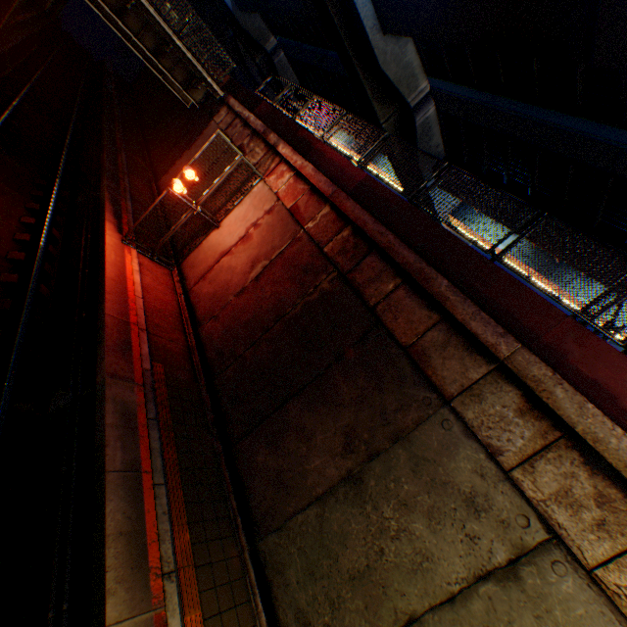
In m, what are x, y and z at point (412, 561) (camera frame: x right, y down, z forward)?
(1.48, 3.70, 4.67)

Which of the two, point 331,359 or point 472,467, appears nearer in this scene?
point 472,467

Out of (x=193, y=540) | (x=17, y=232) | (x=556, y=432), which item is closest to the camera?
(x=556, y=432)

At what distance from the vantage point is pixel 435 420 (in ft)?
17.2

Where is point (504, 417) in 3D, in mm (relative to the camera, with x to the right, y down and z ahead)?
(2866, 1569, 4715)

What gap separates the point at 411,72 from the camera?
17359 millimetres

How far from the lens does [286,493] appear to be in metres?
6.19

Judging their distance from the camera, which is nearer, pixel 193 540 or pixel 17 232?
pixel 193 540

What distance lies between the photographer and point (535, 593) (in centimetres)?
388

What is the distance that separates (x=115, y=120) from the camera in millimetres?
20766

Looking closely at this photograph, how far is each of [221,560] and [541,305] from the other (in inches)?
280

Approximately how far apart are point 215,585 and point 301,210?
881cm

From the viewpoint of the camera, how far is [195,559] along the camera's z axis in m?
5.29

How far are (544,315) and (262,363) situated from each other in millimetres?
5904

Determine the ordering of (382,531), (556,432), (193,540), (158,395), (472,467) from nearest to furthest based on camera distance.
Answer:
(556,432) < (472,467) < (382,531) < (193,540) < (158,395)

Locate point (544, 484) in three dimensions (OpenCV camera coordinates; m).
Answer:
(3.08, 2.28, 4.19)

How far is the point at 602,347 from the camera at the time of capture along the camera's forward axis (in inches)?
180

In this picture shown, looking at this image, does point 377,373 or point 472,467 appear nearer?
point 472,467

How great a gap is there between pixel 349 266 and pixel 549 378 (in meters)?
4.45

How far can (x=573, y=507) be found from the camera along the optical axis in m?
3.96

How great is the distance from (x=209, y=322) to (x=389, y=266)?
19.3ft

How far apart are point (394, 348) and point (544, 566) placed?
3575mm

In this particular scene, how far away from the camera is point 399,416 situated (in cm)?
558
